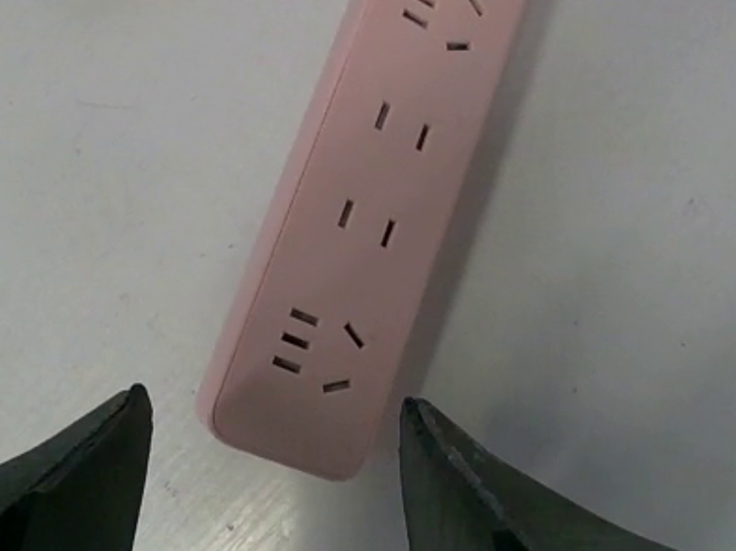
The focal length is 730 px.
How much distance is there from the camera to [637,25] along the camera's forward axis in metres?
0.232

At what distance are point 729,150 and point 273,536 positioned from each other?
17.0 cm

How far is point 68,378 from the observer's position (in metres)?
0.225

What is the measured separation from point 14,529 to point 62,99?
8.28 inches

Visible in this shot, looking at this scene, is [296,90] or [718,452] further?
[296,90]

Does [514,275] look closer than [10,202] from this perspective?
Yes

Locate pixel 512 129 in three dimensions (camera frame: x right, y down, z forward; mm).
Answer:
(43, -43, 228)

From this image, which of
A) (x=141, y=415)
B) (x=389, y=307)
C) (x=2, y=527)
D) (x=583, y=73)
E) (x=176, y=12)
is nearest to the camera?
(x=2, y=527)

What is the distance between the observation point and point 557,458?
200mm

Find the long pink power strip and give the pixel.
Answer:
(389, 170)

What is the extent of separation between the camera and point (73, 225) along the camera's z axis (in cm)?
24.0

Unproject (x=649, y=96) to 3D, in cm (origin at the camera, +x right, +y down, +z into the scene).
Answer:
(8.2, -5.2, 22.5)

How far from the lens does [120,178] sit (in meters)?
0.242

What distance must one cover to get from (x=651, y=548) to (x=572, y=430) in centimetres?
12.7

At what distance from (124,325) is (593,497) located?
0.148 meters

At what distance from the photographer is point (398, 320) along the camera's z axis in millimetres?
178

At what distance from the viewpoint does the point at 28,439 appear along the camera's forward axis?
0.727ft

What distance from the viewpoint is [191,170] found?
239 millimetres
